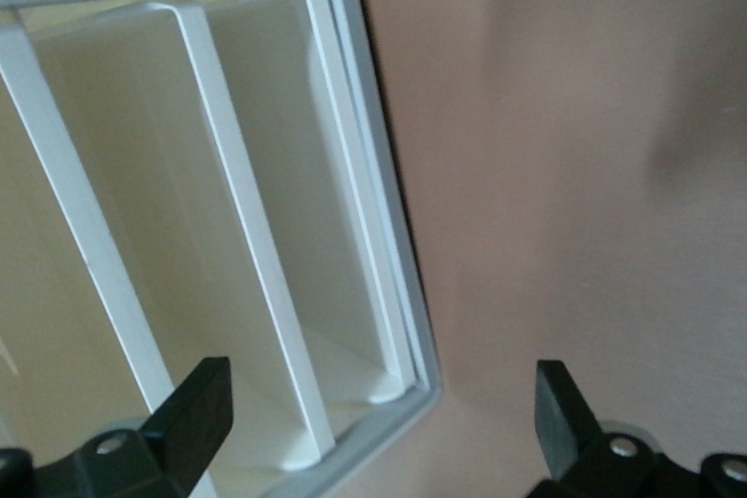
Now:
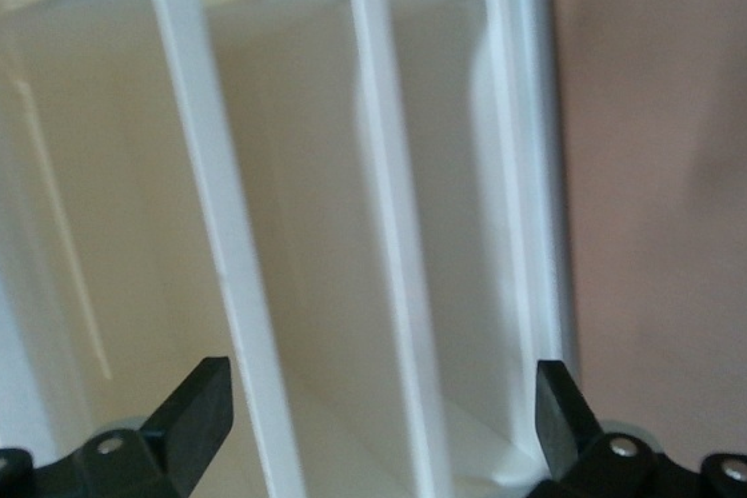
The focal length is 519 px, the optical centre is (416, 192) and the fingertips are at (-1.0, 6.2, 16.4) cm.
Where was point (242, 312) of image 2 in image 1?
[109, 290]
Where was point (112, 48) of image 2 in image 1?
out of view
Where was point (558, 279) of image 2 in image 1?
[396, 227]
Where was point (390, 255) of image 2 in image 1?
[242, 228]
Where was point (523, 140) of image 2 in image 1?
[354, 117]
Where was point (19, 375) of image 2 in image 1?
out of view
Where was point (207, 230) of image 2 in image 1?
[66, 227]
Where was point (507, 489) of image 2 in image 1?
[380, 406]
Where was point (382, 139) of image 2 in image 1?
[219, 133]
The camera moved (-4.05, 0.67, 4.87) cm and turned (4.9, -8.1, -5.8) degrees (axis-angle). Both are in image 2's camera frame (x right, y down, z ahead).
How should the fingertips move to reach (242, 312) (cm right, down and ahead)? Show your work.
Same point in image 1: (109, 290)
Lens distortion: small
Without the rotation = (109, 290) rotated by (-4.9, 8.1, 5.8) degrees = (187, 302)
Shift in x = 187 - 242 = -55 px
Pixels from centre = 187 - 416 = -229 px
Depth = (focal length · move right - pixels from centre · move ahead) / shift = (519 · (-4.05) - (-229) · 4.87) / (-55) = (-2101.95 - (-1115.23)) / (-55) = -986.72 / (-55) = 17.9 cm
Right of the camera = (x - centre x) · depth / focal length = (242 - 416) · 17.9 / 519 = -6.0 cm
Down from the camera = (y - centre y) · depth / focal length = (312 - 192) · 17.9 / 519 = 4.1 cm
Offset = (right, down, depth) - fingertips = (-6.0, 4.1, 17.9) - (-1.0, 6.2, 16.4) = (-5.0, -2.1, 1.5) cm
Between the fingers? no
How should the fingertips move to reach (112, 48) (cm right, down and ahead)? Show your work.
Same point in image 1: out of view, so can't triangulate
Estimated depth ≈ 27.6 cm
Right of the camera = (x - centre x) · depth / focal length = (112 - 416) · 27.6 / 519 = -16.2 cm
Down from the camera = (y - centre y) · depth / focal length = (48 - 192) · 27.6 / 519 = -7.7 cm
Offset = (right, down, depth) - fingertips = (-16.2, -7.7, 27.6) - (-1.0, 6.2, 16.4) = (-15.2, -13.9, 11.2) cm
Between the fingers? no
